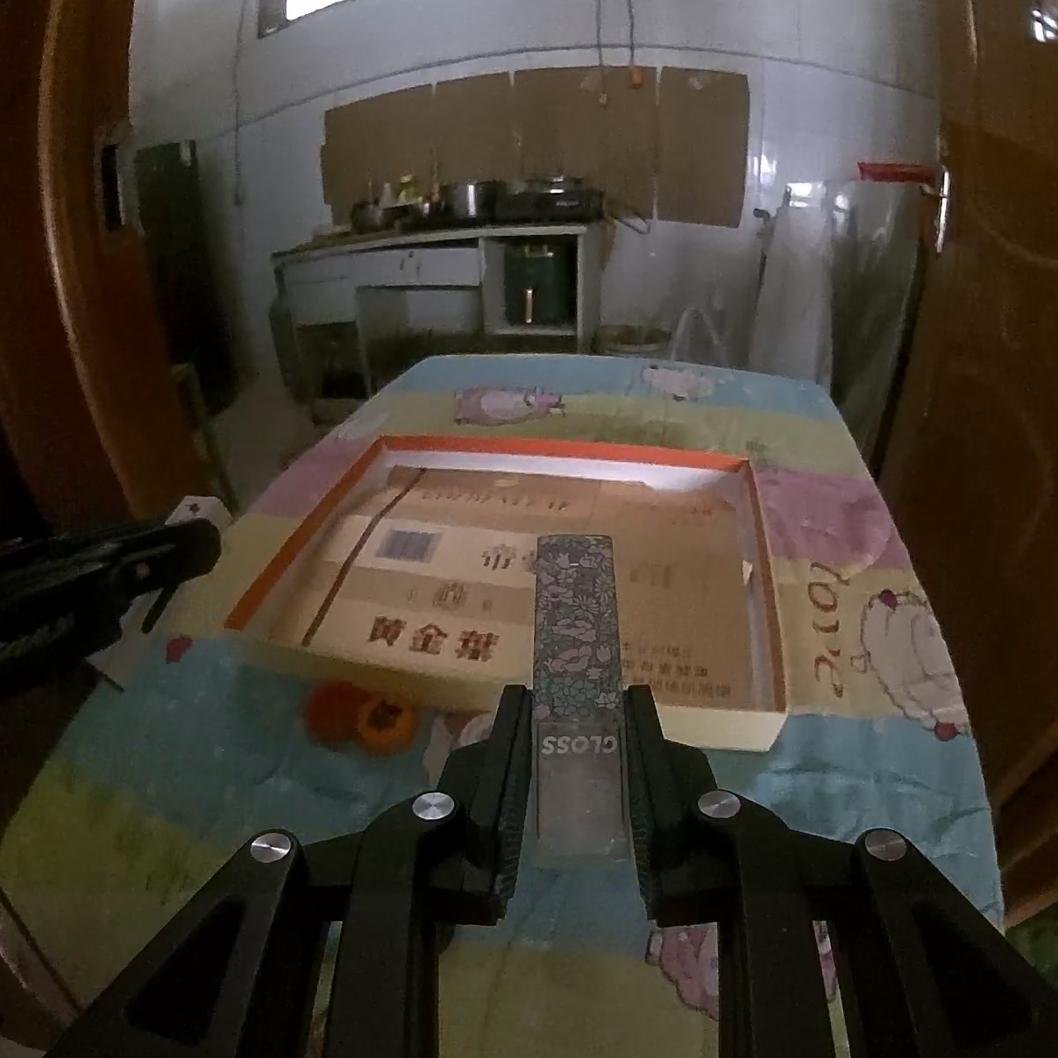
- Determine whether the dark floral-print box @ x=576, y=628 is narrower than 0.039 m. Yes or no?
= yes
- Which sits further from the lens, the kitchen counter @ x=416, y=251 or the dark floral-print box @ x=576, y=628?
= kitchen counter
